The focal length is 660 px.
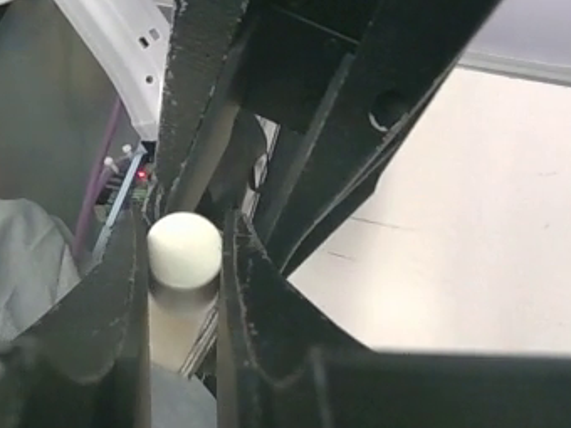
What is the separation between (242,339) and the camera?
83 millimetres

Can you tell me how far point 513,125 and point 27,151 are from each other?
0.48m

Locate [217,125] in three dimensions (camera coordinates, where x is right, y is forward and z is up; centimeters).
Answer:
(-1.7, 16.4, 2.2)

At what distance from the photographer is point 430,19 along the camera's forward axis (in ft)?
0.44

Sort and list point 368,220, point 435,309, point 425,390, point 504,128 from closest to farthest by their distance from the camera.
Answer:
point 425,390, point 435,309, point 368,220, point 504,128

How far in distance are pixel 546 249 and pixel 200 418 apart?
33.6 cm

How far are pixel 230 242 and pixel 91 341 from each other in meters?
0.05

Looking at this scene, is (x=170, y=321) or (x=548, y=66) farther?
(x=548, y=66)

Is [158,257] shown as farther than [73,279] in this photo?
No

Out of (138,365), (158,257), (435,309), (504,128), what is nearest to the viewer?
(138,365)

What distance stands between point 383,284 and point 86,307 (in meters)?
0.51

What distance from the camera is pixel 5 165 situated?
619mm

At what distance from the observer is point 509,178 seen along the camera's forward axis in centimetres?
64.5

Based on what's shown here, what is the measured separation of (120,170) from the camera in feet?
2.06

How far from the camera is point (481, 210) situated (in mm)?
627

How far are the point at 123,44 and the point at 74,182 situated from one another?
21.4 cm

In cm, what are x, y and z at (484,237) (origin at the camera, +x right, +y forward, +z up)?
(17.3, 61.2, -1.9)

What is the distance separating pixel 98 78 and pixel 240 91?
54.9 cm

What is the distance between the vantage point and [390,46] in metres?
0.14

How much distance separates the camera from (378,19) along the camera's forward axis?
13.7 cm

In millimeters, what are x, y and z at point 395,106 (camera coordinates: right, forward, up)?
(24, 147, 24)

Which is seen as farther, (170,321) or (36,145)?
(36,145)

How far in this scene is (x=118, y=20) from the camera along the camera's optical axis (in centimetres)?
43.3
